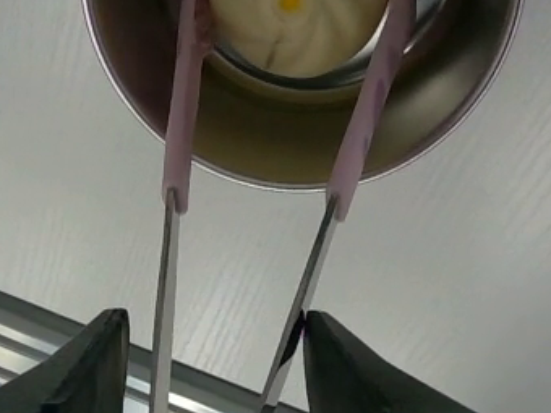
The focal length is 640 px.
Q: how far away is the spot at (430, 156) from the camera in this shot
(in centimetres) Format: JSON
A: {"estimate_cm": 26.0}
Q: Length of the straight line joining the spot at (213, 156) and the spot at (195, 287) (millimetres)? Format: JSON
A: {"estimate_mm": 127}
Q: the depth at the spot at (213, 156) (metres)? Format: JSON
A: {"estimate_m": 0.203}
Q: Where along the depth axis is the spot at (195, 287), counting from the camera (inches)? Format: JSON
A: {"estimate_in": 12.4}
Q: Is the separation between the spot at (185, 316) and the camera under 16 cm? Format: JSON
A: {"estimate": false}
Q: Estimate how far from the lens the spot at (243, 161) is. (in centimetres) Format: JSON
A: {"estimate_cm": 20.7}
